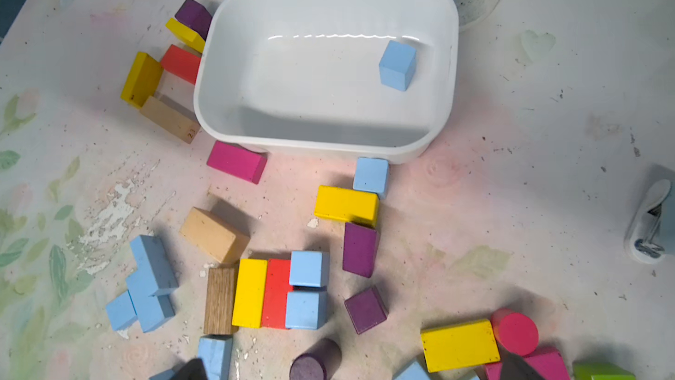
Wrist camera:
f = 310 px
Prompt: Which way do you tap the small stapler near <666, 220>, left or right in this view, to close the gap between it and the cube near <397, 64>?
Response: left

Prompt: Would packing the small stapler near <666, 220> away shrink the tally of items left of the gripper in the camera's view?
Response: no

